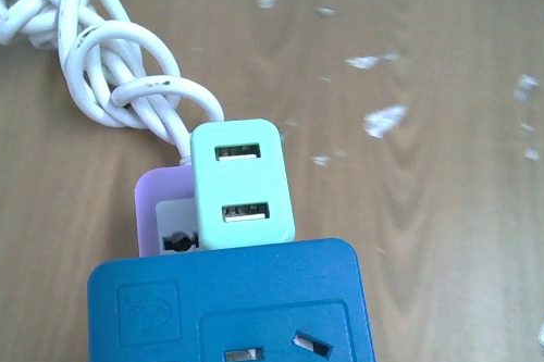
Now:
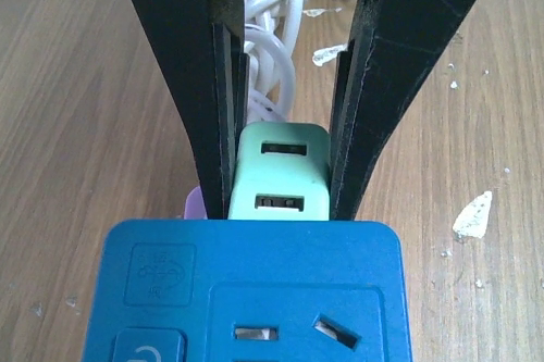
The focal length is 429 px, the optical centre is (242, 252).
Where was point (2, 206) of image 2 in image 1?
[39, 340]
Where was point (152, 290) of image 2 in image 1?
moved
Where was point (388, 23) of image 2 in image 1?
moved
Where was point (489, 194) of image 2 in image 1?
out of view
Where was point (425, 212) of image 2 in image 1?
[509, 324]
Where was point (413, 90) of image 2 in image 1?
moved
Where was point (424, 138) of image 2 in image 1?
[502, 229]
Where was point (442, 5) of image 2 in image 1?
moved
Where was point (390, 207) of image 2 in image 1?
[469, 319]
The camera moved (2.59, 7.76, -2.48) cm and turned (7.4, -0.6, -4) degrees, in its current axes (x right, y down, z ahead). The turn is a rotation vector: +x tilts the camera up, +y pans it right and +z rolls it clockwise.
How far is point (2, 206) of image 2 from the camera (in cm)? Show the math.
Same point in image 1: (39, 340)
Lens distortion: small
Corrected for the turn = (39, 340) rotated by (-7.4, 0.6, 4) degrees = (30, 384)
Parallax in y = 384 − 206 = 178 px
Pixels from centre = 384 − 252 = 132 px
Depth = (focal length × move down − pixels from centre × move ahead) ÷ parallax = (429 × 7.76 − 132 × (-2.48)) ÷ 178 = (3329.04 − (-327.36)) ÷ 178 = 3656.4 ÷ 178 = 20.5 cm
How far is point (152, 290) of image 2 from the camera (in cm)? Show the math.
Same point in image 1: it moved, so can't triangulate
Depth by eye ≈ 8.0 cm
